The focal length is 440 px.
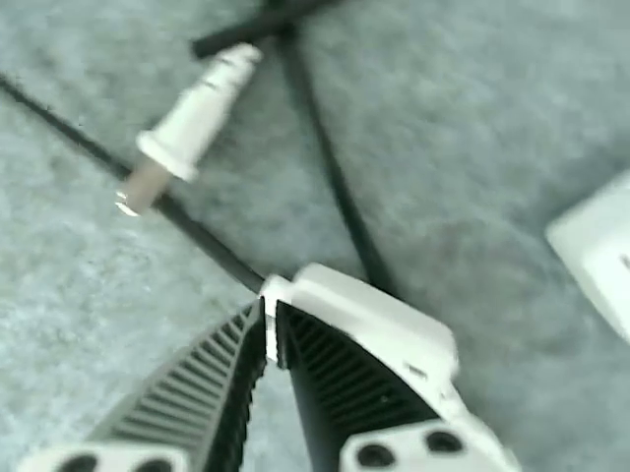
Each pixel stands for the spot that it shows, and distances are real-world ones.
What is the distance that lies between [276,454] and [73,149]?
0.121m

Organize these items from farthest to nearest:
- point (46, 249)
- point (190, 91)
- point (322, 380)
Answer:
point (46, 249)
point (190, 91)
point (322, 380)

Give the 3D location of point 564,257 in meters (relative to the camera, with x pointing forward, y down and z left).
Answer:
(0.128, 0.006, -0.072)

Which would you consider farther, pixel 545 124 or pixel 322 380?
pixel 545 124

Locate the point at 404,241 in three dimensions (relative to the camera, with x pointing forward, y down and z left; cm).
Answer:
(13.6, 0.1, -2.8)

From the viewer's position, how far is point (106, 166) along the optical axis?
0.443 ft

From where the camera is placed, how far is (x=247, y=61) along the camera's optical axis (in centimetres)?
11.8

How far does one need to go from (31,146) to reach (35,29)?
1.31 inches

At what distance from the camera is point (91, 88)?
0.129 m

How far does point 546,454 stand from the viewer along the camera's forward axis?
152mm

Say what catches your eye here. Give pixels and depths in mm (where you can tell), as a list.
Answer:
- white plug (188, 128): 113 mm
- black cord (196, 236)

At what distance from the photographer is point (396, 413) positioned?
0.084m

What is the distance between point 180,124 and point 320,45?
0.045 meters

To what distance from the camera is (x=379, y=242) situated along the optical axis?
5.38 inches

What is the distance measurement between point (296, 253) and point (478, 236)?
0.056 m

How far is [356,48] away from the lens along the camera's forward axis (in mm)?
123

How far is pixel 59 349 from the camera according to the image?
151mm

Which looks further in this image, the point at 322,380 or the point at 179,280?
the point at 179,280
